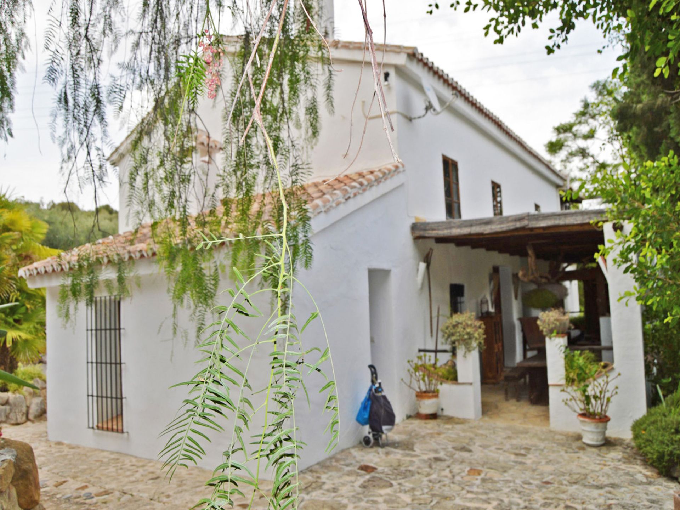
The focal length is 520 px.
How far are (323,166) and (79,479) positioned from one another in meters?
5.58

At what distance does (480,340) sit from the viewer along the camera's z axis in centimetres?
758

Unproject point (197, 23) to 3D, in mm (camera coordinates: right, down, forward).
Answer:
(-884, -1437, 3256)

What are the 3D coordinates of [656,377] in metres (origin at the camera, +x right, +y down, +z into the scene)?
(4.09, 1.58, 6.77)

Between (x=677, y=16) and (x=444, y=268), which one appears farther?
(x=444, y=268)

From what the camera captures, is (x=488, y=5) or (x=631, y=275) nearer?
(x=488, y=5)

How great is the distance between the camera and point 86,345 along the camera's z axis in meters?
7.23

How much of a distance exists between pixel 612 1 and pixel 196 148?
3.52 metres

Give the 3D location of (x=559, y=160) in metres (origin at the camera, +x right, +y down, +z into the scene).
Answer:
(9.65, -4.17, 23.06)

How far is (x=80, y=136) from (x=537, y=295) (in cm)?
843

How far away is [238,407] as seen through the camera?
2.93 ft

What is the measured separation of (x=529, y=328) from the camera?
982 cm

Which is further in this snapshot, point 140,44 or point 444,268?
point 444,268

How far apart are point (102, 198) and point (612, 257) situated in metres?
6.04

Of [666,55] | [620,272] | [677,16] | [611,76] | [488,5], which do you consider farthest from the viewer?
[620,272]

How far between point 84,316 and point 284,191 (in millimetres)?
4768

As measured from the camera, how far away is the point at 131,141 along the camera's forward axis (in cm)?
366

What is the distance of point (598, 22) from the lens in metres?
4.51

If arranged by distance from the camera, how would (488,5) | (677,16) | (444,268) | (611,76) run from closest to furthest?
(677,16) < (611,76) < (488,5) < (444,268)

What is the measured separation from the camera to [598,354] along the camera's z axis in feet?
31.6

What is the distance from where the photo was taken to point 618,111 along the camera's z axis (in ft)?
27.3

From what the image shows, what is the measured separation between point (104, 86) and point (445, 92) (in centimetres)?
717

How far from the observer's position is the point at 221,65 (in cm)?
224
